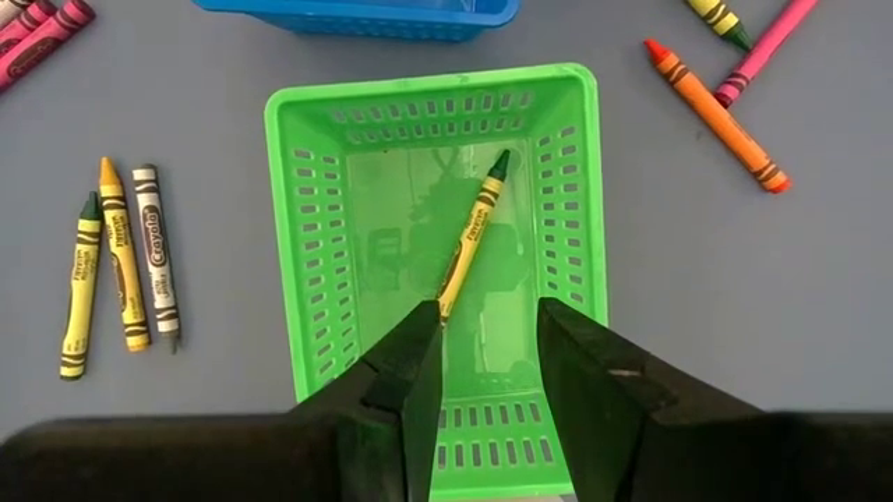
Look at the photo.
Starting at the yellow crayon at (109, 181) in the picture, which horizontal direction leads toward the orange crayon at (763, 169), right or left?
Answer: Right.
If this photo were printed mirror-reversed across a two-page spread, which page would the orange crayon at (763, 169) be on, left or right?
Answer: Left.
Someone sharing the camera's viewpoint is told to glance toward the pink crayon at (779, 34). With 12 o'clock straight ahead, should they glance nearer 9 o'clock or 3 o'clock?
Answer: 3 o'clock.
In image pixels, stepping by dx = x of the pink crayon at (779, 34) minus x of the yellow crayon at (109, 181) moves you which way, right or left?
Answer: Right.
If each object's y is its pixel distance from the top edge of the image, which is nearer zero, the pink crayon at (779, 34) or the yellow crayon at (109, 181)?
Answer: The pink crayon.
